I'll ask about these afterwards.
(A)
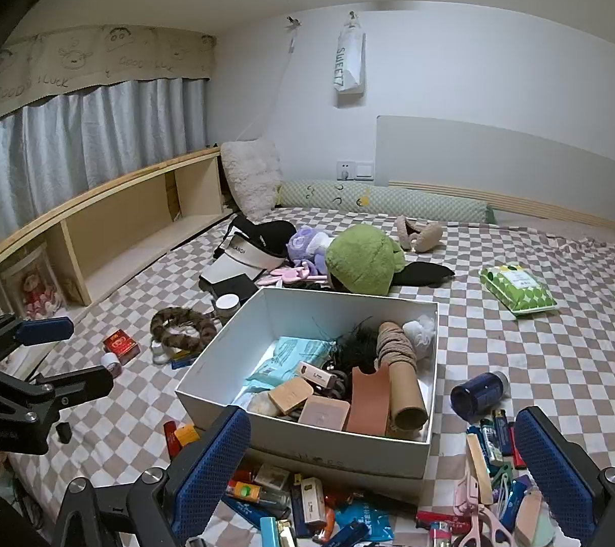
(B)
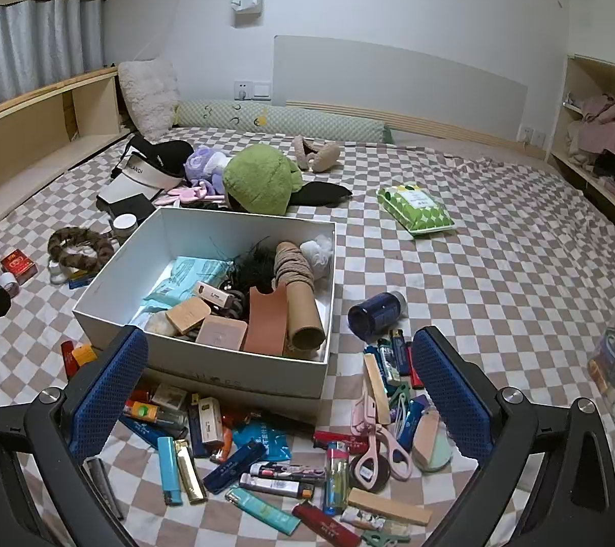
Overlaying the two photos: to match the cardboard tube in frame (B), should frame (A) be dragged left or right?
Left
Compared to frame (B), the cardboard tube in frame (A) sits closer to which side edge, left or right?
Right
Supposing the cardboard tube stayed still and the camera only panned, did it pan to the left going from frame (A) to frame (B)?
No
